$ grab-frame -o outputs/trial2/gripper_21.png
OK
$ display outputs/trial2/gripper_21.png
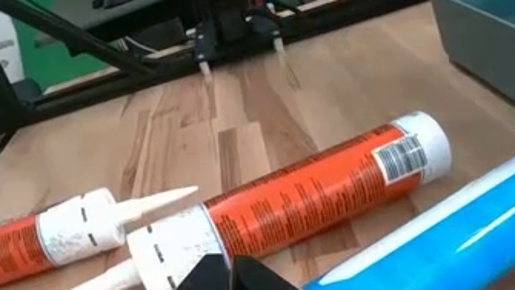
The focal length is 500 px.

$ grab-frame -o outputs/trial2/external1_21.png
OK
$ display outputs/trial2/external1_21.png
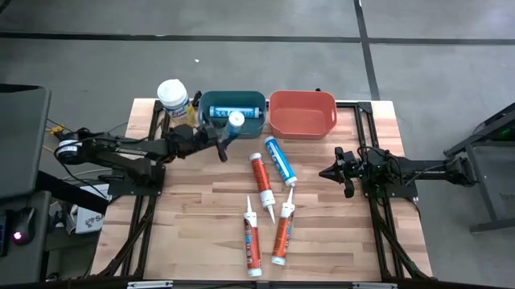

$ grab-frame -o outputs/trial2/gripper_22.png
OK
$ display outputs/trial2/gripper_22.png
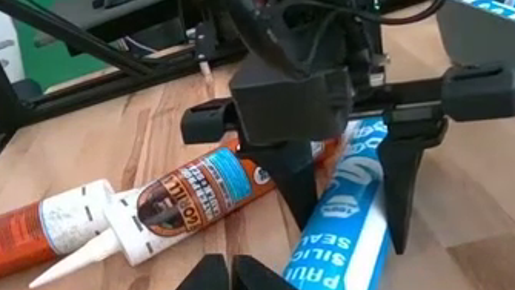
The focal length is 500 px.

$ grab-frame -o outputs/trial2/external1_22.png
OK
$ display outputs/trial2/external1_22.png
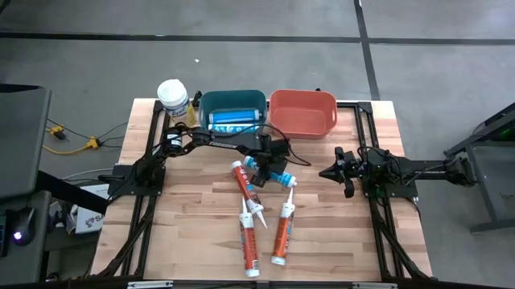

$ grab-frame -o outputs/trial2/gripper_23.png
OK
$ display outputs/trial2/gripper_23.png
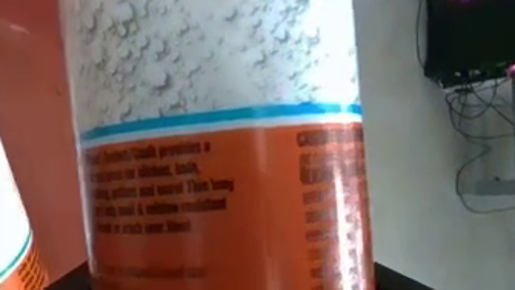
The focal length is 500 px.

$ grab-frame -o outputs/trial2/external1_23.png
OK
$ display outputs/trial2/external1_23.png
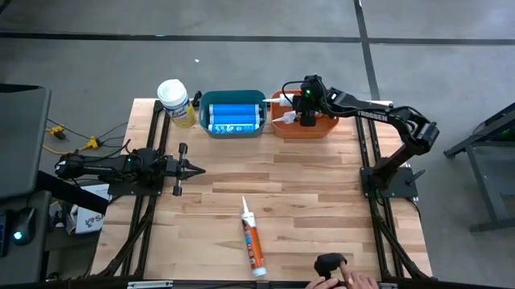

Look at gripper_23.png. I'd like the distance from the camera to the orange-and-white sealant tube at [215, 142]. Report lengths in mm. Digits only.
68
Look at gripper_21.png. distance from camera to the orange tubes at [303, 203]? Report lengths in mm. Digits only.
326
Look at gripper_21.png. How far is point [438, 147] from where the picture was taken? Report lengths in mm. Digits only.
345
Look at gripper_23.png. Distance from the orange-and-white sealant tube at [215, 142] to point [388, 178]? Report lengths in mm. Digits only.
2076
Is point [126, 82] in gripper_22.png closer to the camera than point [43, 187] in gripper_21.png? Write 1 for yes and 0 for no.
0
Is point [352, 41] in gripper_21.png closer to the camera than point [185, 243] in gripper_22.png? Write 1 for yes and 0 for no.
0
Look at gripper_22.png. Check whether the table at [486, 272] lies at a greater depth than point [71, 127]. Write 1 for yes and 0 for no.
0
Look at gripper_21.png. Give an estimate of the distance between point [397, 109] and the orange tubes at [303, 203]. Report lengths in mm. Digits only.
201
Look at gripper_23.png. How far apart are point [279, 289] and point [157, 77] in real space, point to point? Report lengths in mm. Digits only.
33
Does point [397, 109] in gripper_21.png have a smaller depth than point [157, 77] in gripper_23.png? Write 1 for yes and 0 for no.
0
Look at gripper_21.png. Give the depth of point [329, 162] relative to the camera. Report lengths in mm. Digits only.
342
